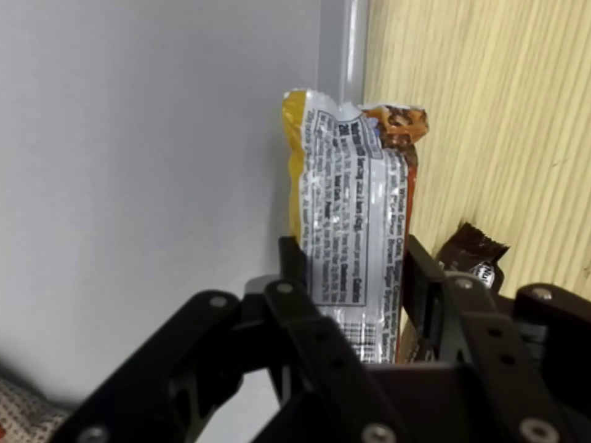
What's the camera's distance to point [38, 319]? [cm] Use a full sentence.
From the viewpoint of this photo, point [38, 319] is 23.4 centimetres away.
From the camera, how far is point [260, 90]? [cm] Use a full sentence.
Seen from the camera, point [260, 90] lies at a depth of 21.9 centimetres.
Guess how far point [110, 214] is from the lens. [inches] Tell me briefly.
In camera coordinates, point [110, 214] has a depth of 8.9 inches.
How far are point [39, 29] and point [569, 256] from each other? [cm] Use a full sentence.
Point [569, 256] lies at a distance from point [39, 29] of about 29.6 centimetres.
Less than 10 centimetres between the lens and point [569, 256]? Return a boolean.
False
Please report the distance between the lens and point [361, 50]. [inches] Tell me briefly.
The distance between the lens and point [361, 50] is 8.1 inches.
